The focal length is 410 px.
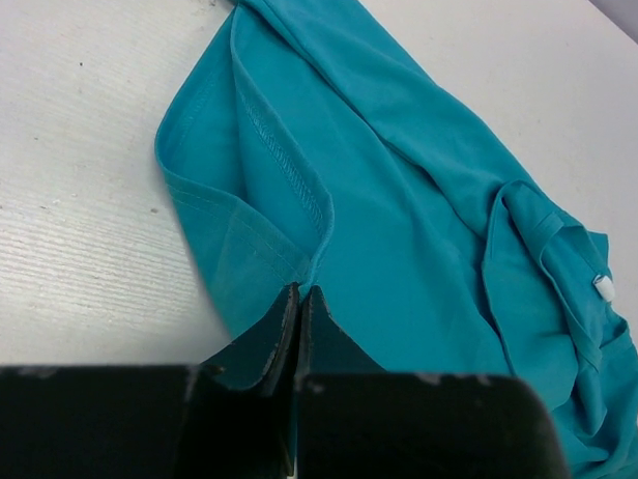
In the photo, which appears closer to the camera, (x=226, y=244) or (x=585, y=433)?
(x=226, y=244)

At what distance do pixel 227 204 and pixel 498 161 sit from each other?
25.6cm

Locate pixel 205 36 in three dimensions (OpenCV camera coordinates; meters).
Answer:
(-0.073, -0.131, 0.264)

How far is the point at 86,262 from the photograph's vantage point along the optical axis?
209mm

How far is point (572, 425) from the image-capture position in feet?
1.145

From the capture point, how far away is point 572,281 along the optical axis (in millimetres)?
337

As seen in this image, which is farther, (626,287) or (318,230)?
(626,287)

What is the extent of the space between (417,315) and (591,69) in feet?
1.383

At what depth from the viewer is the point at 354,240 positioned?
0.933 ft

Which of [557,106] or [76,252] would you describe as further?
[557,106]

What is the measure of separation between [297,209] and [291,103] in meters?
0.099

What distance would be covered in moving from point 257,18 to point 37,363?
0.816 ft

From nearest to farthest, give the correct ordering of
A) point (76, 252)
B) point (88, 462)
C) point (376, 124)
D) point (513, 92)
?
point (88, 462) < point (76, 252) < point (376, 124) < point (513, 92)

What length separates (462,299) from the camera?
0.311 metres

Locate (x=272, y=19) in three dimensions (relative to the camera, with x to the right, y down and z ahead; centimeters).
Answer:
(-3.2, -15.1, 28.0)

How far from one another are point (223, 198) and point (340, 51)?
0.165 metres

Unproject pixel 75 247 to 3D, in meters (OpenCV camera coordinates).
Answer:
(-0.125, 0.004, 0.207)

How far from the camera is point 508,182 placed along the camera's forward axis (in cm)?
34.2

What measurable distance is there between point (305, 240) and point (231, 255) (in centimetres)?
4.1

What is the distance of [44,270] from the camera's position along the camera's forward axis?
20.0 centimetres

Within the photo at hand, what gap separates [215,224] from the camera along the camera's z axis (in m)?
0.226

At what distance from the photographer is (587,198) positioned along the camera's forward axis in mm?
441

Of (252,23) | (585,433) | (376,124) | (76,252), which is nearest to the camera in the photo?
(76,252)
